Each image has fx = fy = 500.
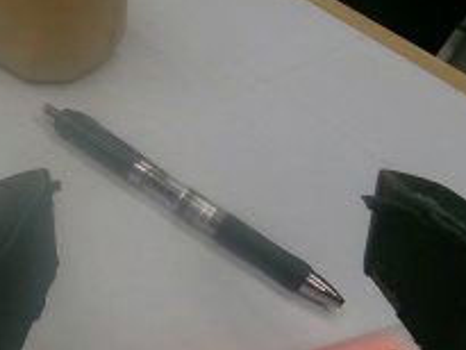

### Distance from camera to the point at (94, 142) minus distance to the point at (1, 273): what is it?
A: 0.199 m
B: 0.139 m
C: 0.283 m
B

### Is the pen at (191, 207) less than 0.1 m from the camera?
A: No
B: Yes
A

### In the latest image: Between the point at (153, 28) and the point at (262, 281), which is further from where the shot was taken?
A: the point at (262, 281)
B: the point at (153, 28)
B

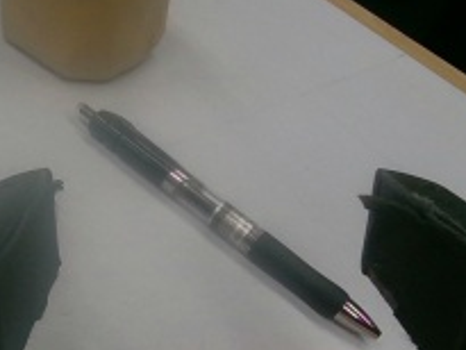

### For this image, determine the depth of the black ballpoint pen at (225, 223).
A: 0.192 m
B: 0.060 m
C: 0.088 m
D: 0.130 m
A

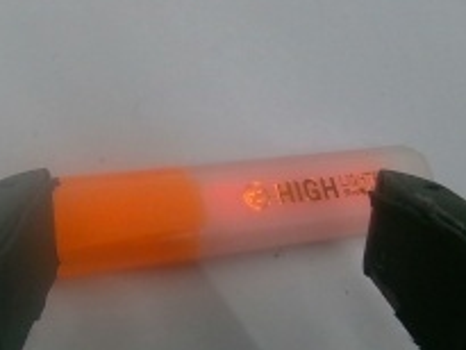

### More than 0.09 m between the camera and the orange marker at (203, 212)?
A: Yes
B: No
A

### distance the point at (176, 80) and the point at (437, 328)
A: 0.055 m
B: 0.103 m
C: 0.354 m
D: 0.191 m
B

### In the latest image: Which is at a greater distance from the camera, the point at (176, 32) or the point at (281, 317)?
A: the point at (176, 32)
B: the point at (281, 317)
A

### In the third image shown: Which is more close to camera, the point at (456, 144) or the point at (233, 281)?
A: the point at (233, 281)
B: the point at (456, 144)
A

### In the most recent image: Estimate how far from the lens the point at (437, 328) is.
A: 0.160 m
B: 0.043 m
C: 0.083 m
C

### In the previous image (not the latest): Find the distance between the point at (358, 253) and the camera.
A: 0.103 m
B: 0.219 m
B

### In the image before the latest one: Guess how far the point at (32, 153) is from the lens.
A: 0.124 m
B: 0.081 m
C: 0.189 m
C

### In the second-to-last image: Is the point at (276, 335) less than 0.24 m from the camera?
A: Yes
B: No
A

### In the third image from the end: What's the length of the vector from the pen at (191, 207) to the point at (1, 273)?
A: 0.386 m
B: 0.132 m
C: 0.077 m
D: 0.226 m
B

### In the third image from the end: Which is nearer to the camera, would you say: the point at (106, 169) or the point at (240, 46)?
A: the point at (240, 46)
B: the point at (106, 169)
B

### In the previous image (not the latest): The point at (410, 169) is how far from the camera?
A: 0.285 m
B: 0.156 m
A

